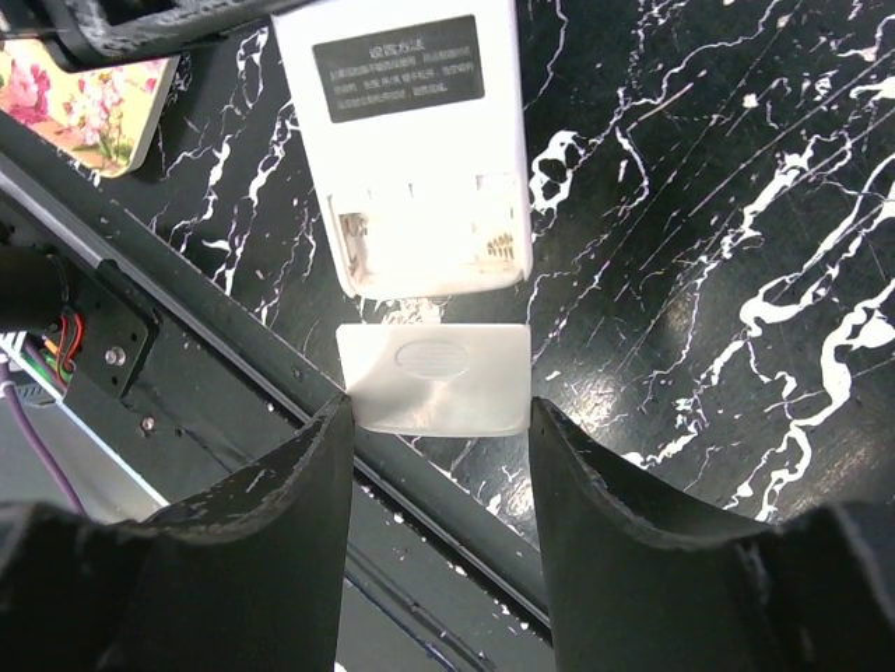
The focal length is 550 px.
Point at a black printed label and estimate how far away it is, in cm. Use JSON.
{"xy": [421, 66], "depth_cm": 12.0}
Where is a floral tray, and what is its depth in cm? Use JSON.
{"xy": [98, 115], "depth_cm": 38.4}
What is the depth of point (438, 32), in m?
0.116
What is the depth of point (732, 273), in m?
0.272
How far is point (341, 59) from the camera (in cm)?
12.0
